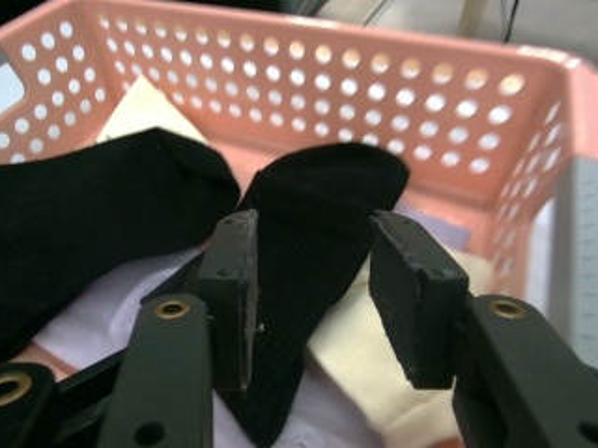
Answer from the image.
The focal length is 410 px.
At what distance from the camera does the surface at <32, 107> appear?
24.1 centimetres
Do you think the surface at <585, 322> or the surface at <170, 191> is closer to the camera?
The surface at <585, 322>
How far is the surface at <230, 193> from where the picture was taken?
22.2 centimetres
What's the distance from my viewpoint to the surface at <169, 228>?
21.0 centimetres
what depth is the surface at <202, 36> at
23.4 centimetres
